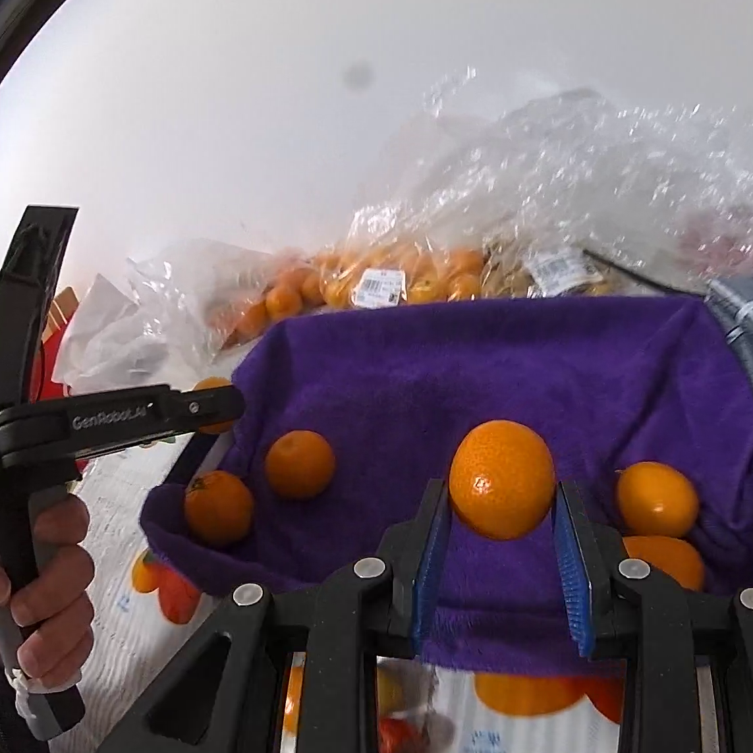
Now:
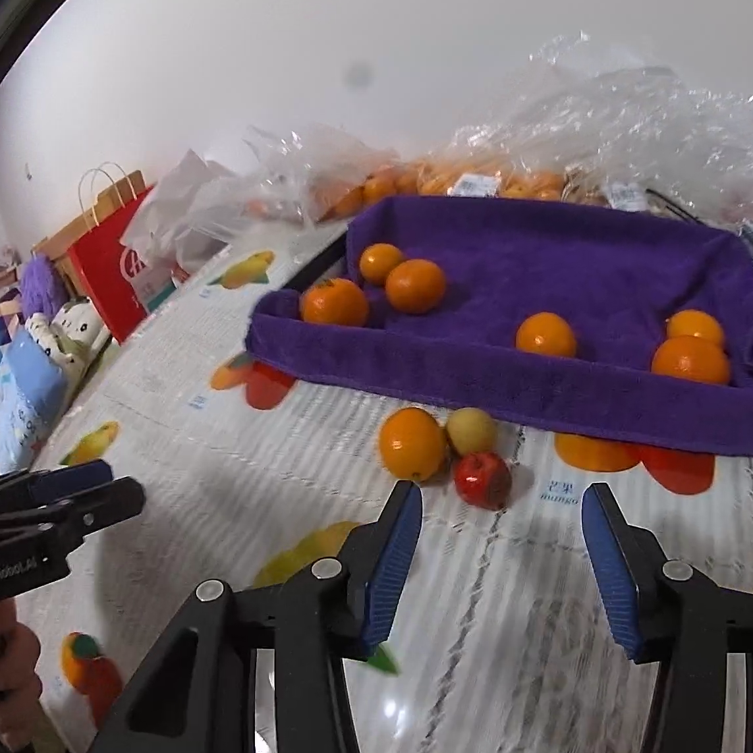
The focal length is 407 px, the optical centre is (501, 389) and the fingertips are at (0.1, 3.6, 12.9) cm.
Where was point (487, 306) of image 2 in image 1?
[393, 474]
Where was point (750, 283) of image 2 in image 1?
[729, 384]
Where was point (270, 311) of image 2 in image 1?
[155, 517]
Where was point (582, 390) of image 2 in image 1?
[503, 630]
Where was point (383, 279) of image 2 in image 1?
[266, 459]
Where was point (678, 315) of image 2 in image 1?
[633, 470]
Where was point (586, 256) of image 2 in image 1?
[512, 370]
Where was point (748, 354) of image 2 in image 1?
[731, 510]
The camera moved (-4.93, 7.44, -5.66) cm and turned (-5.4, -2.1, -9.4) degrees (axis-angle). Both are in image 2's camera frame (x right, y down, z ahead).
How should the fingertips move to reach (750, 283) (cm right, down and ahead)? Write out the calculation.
Match in image 1: (729, 384)
Lens distortion: too large to triangulate
Depth by eye ≈ 23.9 cm
Right of the camera ≈ 17.5 cm
Down from the camera ≈ -7.4 cm
From the fingertips = (right, down, depth) − fingertips = (17.5, -7.4, 23.9) − (0.1, 3.6, 12.9) = (17.4, -11.0, 11.0) cm
Is that point where the fingertips would close? no
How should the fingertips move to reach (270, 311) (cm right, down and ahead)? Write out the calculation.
Match in image 1: (155, 517)
Lens distortion: too large to triangulate
Depth by eye ≈ 23.5 cm
Right of the camera ≈ -15.3 cm
Down from the camera ≈ -5.2 cm
From the fingertips = (right, down, depth) − fingertips = (-15.3, -5.2, 23.5) − (0.1, 3.6, 12.9) = (-15.4, -8.8, 10.6) cm
Is that point where the fingertips would close? no
